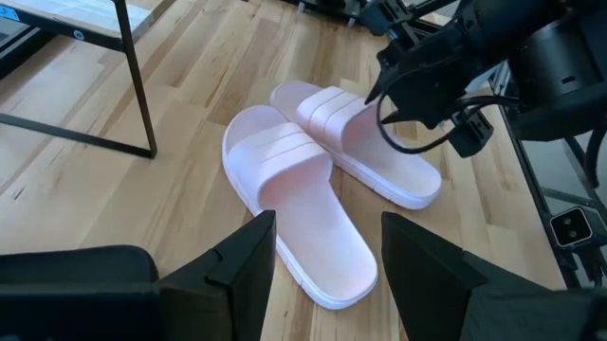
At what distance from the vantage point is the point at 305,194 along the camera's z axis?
0.35 m

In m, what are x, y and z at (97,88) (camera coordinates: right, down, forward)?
(-0.264, -0.108, 0.385)

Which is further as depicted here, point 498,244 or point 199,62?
point 199,62

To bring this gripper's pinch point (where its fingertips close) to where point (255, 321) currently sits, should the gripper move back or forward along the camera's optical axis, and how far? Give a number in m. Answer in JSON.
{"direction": "back", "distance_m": 0.029}

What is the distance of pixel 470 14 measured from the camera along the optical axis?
250 mm

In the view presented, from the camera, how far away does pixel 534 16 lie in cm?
22.4

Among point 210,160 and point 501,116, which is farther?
point 501,116

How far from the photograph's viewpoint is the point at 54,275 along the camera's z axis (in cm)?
23.8

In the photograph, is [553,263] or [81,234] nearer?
[81,234]

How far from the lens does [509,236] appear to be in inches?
15.98

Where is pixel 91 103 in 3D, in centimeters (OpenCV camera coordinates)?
(-26.0, -8.5, 36.9)

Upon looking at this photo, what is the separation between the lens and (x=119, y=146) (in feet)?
1.13

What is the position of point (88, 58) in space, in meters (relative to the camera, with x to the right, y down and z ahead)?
(-0.295, -0.157, 0.413)

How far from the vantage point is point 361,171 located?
0.39 metres

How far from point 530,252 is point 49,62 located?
671 mm

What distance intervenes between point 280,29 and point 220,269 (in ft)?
1.92

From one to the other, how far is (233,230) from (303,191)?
0.09m

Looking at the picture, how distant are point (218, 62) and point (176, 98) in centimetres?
10.6

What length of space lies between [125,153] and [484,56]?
369mm

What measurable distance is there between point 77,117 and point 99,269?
20.2 centimetres

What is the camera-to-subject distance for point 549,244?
41.4cm

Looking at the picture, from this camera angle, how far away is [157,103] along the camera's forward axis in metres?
0.40

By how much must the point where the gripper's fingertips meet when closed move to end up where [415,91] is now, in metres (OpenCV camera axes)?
(0.091, -0.095, 0.173)

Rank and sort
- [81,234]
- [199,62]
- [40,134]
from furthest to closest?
1. [199,62]
2. [40,134]
3. [81,234]

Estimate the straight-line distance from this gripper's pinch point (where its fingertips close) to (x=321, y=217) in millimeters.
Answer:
232

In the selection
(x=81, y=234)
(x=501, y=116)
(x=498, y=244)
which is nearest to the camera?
(x=81, y=234)

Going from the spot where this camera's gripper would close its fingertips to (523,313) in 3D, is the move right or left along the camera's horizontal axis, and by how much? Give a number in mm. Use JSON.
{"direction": "right", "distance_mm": 22}
